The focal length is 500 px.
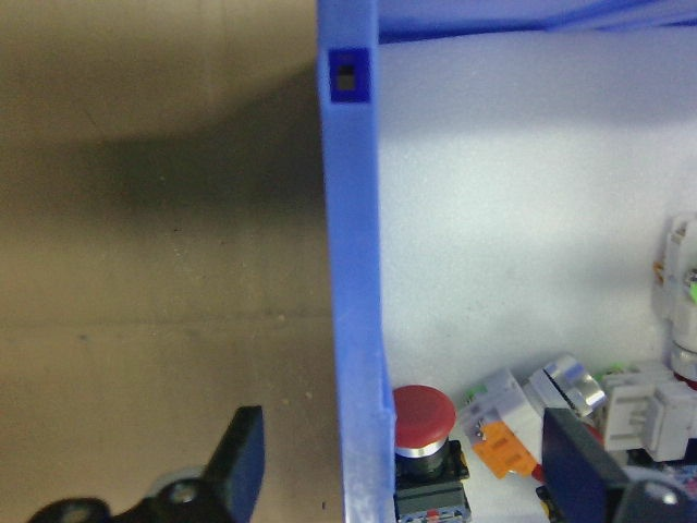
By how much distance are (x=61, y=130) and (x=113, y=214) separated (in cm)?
4.4

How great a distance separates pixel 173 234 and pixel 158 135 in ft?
0.16

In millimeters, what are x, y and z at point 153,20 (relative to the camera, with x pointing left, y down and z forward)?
(87, -105, 218)

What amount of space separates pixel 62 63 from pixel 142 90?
1.40 inches

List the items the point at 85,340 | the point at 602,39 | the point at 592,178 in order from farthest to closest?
the point at 85,340
the point at 592,178
the point at 602,39

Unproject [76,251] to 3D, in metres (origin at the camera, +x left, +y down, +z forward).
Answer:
(0.138, -0.005, 0.252)

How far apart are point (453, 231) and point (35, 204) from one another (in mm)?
205

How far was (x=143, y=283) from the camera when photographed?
25.9 centimetres

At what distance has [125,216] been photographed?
9.71 inches

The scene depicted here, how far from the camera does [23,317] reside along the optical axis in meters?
0.26

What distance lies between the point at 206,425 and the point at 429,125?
20.4 cm

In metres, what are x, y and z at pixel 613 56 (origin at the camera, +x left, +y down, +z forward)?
(-0.117, -0.092, 0.225)

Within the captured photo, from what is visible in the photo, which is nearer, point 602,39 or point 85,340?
point 602,39

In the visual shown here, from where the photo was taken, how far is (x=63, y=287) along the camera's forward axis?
258mm

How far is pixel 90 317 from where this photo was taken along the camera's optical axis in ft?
0.87

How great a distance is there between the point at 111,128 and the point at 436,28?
15.2 centimetres

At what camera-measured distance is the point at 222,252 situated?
0.833 feet

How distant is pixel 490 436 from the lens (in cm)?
25.7

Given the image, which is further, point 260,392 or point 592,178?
point 260,392

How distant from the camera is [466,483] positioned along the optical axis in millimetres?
300

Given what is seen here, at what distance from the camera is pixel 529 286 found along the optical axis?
261 mm

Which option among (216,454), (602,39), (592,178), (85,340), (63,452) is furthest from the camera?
(63,452)
